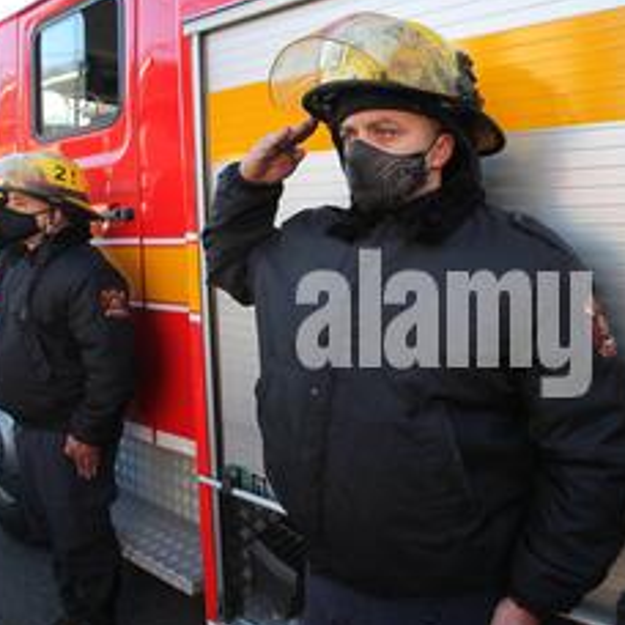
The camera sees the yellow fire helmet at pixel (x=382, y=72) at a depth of 144 cm.
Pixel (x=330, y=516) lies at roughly 151 cm from the camera.
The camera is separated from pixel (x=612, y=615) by 158 cm.
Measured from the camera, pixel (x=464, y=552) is 145 cm away.
